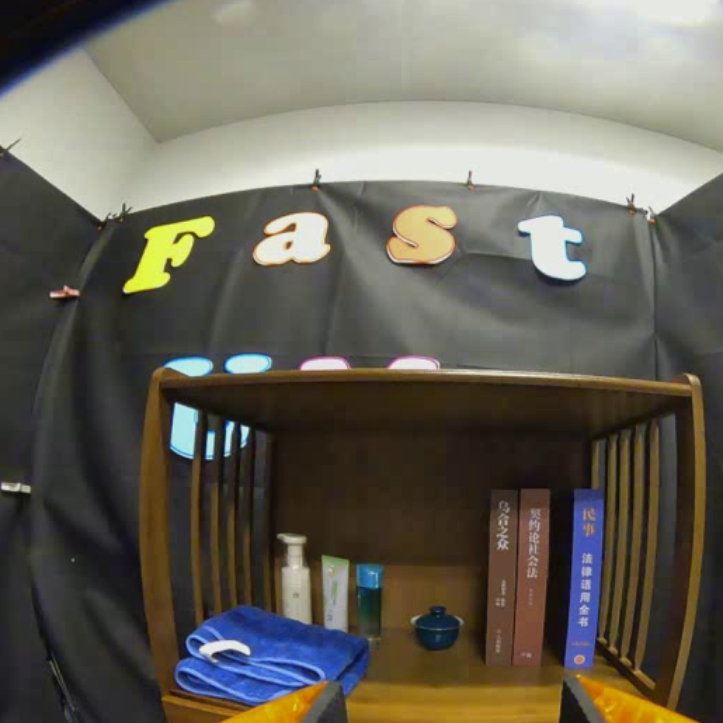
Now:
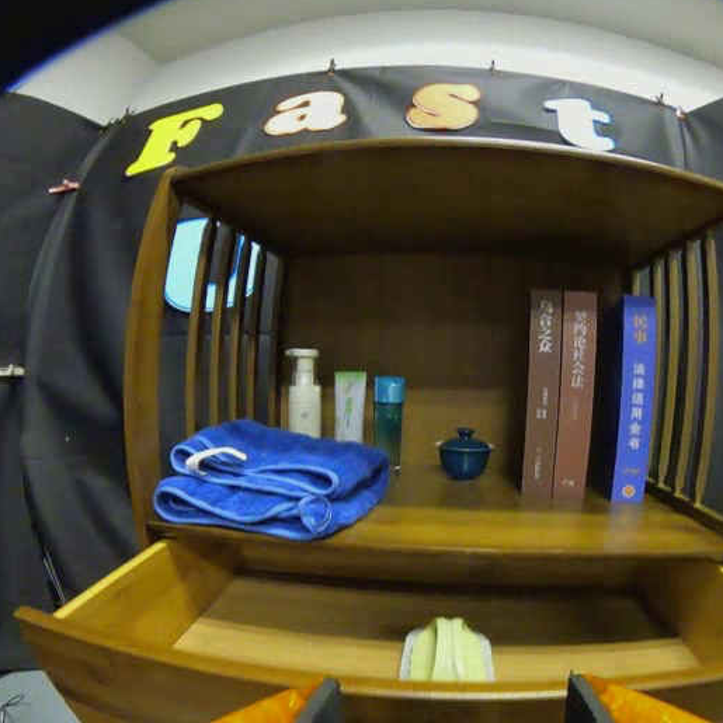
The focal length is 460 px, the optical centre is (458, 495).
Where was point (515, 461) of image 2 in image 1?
[481, 633]
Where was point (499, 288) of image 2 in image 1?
[467, 468]
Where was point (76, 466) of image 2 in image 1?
[82, 586]
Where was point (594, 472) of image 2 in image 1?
[549, 643]
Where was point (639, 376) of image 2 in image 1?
[587, 565]
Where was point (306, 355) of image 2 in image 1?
[296, 542]
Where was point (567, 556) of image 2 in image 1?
out of view
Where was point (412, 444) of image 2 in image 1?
[391, 613]
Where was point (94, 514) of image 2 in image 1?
[99, 629]
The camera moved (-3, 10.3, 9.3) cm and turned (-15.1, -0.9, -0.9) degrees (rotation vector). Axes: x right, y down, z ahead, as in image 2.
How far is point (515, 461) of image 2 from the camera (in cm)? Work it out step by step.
Match in image 1: (481, 633)
Lens distortion: too large to triangulate
Depth by eye ≈ 67.0 cm
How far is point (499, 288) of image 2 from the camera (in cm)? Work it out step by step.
Match in image 1: (467, 468)
Lens distortion: too large to triangulate
Depth by eye ≈ 60.0 cm
